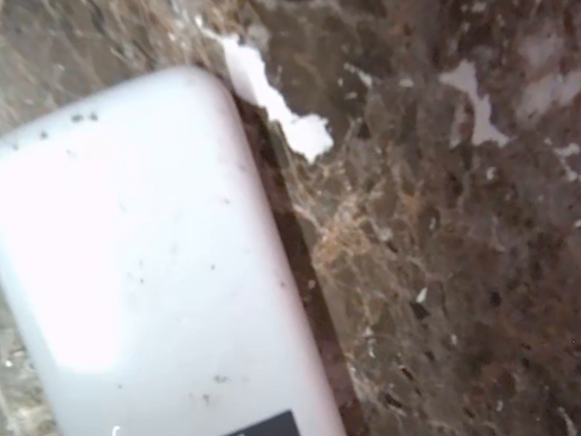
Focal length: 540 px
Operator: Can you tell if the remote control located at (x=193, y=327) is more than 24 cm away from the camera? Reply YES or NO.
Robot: NO.
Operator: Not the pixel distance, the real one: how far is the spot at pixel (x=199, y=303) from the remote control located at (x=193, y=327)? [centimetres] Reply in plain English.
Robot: In the real scene, the spot at pixel (x=199, y=303) and the remote control located at (x=193, y=327) are separated by 0.4 cm, point to point.
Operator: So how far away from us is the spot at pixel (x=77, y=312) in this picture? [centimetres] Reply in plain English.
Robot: The spot at pixel (x=77, y=312) is at a depth of 9.7 cm.
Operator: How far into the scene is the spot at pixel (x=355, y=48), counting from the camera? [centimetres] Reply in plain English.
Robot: Judging by eye, the spot at pixel (x=355, y=48) is 12.1 cm from the camera.
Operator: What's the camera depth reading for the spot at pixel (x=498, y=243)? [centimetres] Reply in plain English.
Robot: Seen from the camera, the spot at pixel (x=498, y=243) lies at a depth of 12.4 cm.
